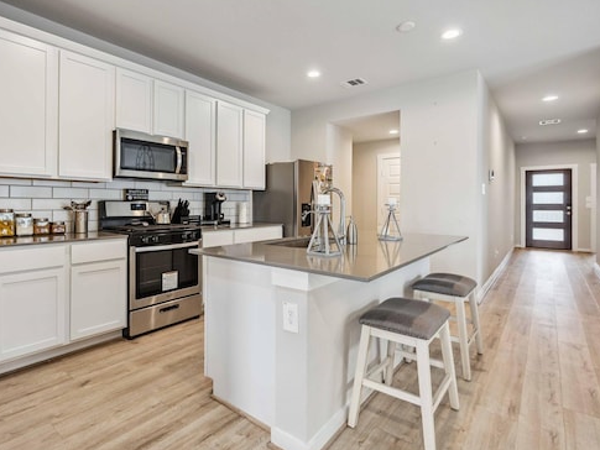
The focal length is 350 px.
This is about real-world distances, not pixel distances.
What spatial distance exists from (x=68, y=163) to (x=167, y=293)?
137cm

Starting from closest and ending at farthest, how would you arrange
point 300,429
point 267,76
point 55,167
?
point 300,429 < point 55,167 < point 267,76

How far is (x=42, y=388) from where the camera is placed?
6.89ft

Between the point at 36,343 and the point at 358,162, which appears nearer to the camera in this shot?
the point at 36,343

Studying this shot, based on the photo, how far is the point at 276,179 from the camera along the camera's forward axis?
4.76m

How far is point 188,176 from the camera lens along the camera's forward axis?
12.1 feet

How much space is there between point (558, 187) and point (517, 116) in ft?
12.0

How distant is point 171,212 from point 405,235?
2471mm

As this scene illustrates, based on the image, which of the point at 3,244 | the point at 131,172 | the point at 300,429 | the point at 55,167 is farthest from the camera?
the point at 131,172

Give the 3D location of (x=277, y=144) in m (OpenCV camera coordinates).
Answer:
(-0.36, -1.27, 5.44)

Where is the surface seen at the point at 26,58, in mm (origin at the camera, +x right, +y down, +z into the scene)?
(-1973, -1200, 2330)

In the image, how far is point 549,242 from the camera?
923 cm

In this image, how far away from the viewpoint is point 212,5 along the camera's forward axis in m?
2.57

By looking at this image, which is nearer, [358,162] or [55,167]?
[55,167]

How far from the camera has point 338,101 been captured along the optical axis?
5.13 m

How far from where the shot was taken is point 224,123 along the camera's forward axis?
13.3ft

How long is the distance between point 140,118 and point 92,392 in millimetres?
2295

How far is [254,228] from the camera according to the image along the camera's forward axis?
13.5 feet

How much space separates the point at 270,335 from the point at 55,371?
1.68 meters

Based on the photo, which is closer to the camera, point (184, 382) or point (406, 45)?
point (184, 382)

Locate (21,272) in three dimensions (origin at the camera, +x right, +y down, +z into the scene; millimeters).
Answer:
(-1845, 315, 2189)

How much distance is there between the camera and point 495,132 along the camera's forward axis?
5.45 metres

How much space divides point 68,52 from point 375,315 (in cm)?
294
